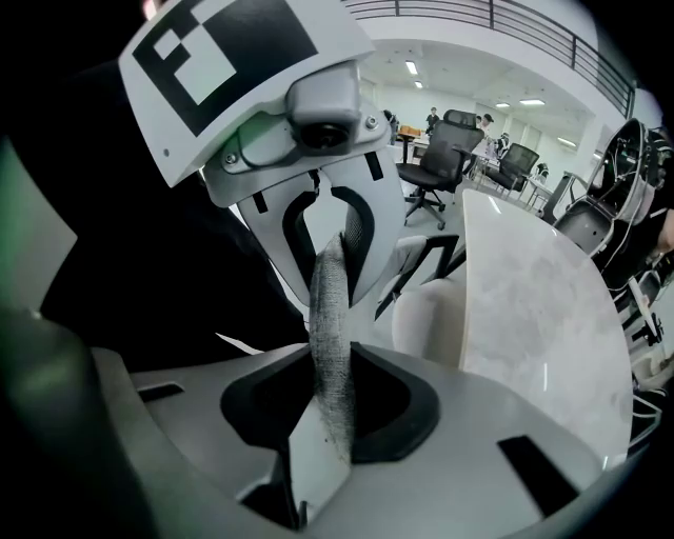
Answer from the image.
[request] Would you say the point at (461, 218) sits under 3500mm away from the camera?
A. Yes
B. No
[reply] A.
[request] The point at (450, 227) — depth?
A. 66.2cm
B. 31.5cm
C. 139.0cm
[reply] C.
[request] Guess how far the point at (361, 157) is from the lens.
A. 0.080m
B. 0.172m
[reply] A.
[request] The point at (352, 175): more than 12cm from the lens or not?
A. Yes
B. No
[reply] B.
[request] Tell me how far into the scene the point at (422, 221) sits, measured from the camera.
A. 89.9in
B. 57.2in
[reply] B.
